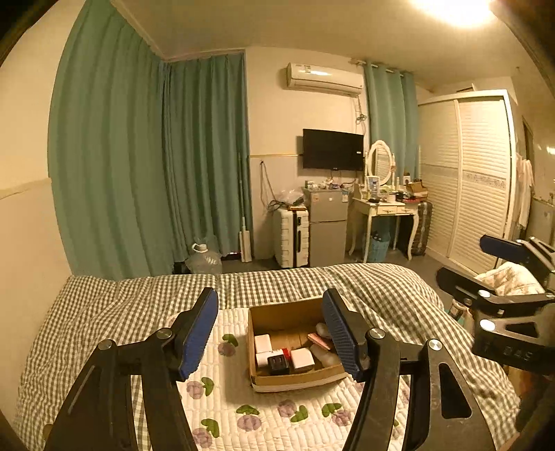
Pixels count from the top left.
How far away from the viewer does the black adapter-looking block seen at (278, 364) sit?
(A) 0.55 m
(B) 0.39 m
B
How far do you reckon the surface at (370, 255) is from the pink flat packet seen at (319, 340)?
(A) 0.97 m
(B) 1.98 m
B
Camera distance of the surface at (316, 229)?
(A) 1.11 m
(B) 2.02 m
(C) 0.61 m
B
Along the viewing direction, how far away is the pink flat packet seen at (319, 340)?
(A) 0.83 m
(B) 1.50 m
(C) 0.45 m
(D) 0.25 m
C
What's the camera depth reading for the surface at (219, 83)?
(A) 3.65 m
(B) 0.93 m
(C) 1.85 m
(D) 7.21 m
C
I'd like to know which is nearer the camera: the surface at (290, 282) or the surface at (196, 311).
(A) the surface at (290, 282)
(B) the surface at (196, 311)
B
